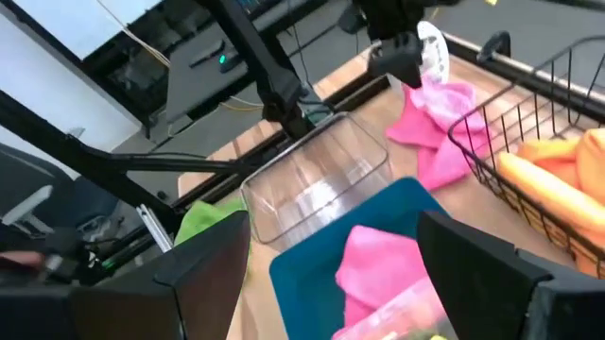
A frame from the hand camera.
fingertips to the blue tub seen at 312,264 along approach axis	31.5 centimeters
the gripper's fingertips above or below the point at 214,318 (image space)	above
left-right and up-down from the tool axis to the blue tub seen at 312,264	left: 0.4 centimeters, down: 26.0 centimeters
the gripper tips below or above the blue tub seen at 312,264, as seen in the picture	above
